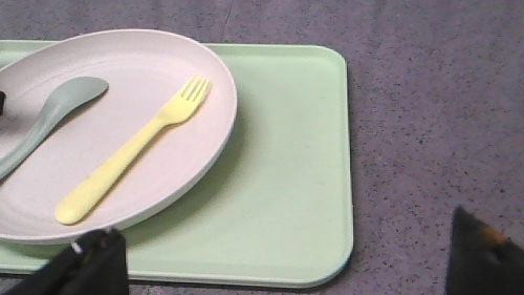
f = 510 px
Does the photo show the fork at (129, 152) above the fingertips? Yes.
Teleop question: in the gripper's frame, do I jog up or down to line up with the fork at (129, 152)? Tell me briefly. Move down.
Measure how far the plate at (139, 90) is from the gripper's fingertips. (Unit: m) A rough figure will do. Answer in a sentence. The straight-line distance between the gripper tips and the plate at (139, 90) is 0.38 m.
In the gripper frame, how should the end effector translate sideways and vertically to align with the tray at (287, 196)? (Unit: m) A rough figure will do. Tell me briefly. It's 0.01 m right and 0.11 m down.
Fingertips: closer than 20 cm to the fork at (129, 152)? no
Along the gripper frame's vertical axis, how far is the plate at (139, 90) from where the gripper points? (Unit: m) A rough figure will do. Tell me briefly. Move 0.07 m down.
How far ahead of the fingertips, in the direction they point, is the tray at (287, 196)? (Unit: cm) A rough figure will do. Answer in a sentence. In the pointing direction, the distance still to close between the jaws and the tray at (287, 196) is 23 cm.
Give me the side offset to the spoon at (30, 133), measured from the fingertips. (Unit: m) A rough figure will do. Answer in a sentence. Seen from the wrist camera, the spoon at (30, 133) is offset from the fingertips by 0.20 m left.
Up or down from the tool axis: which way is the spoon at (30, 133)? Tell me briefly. You'd move down.
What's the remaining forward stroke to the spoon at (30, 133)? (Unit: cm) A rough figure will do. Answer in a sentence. The spoon at (30, 133) lies ahead of the gripper tips, along the gripper axis, by 29 cm.
